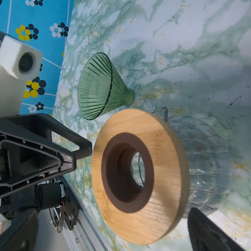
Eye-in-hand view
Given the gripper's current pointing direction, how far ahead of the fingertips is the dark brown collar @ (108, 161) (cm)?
approximately 5.7 cm
